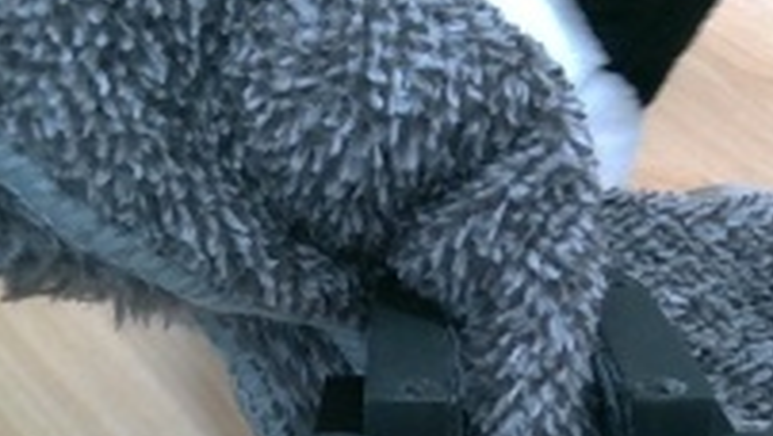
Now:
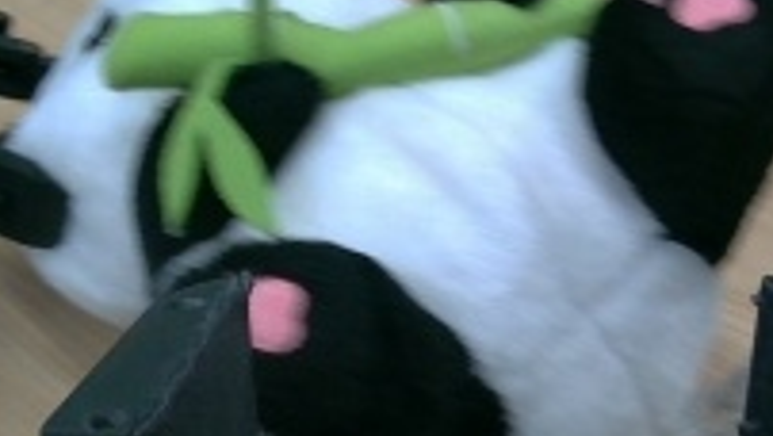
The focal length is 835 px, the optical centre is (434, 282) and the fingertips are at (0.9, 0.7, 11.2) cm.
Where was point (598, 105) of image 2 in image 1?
out of view
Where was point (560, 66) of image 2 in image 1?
out of view
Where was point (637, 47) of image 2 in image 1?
out of view
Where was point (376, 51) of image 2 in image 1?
out of view
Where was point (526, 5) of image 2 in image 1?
out of view
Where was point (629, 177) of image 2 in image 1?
[582, 9]
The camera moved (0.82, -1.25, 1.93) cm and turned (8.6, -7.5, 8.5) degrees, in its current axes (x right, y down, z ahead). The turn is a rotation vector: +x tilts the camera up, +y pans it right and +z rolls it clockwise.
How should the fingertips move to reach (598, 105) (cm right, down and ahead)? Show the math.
Same point in image 1: out of view, so can't triangulate
Estimated depth ≈ 17.3 cm
Right of the camera = (x - centre x) · depth / focal length = (598 - 434) · 17.3 / 835 = 3.4 cm
Down from the camera = (y - centre y) · depth / focal length = (105 - 282) · 17.3 / 835 = -3.7 cm
Offset = (right, down, depth) - fingertips = (3.4, -3.7, 17.3) - (0.9, 0.7, 11.2) = (2.5, -4.4, 6.1) cm
Is that point where the fingertips would close? no
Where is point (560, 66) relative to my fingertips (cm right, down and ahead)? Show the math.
Same point in image 1: out of view, so can't triangulate
Estimated depth ≈ 18.4 cm
Right of the camera = (x - centre x) · depth / focal length = (560 - 434) · 18.4 / 835 = 2.8 cm
Down from the camera = (y - centre y) · depth / focal length = (66 - 282) · 18.4 / 835 = -4.8 cm
Offset = (right, down, depth) - fingertips = (2.8, -4.8, 18.4) - (0.9, 0.7, 11.2) = (1.9, -5.5, 7.2) cm
Is that point where the fingertips would close? no
